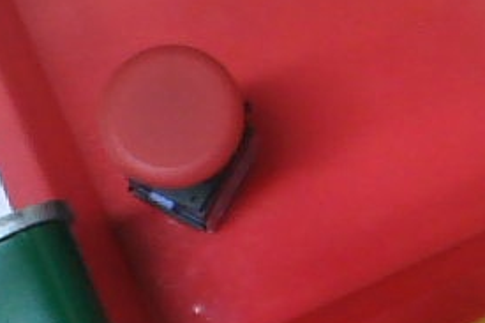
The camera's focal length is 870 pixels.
Let me know whether the dark red button at (173,119) exceeds 2 cm in width. Write 1 for yes and 0 for no. 1
